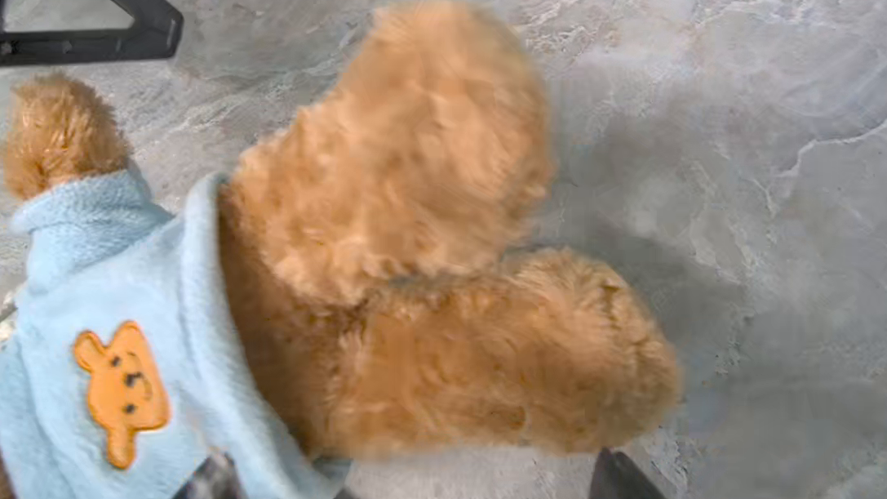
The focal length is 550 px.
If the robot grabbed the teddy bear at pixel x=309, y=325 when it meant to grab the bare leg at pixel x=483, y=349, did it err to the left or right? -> Left.
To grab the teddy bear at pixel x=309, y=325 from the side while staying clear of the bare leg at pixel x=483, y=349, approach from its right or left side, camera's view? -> Left.
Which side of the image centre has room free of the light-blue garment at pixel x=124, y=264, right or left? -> Right.
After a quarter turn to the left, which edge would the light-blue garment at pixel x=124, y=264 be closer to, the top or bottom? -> Bottom.
